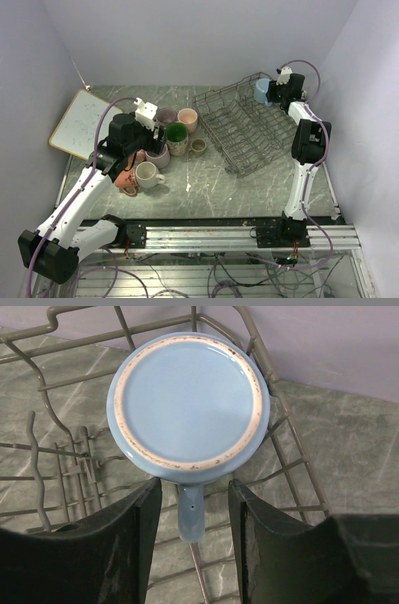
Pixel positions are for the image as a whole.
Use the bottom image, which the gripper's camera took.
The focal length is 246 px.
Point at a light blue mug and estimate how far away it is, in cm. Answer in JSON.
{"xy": [191, 400], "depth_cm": 14.5}
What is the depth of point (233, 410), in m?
0.14
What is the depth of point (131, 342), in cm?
20.8
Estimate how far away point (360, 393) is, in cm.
25.2
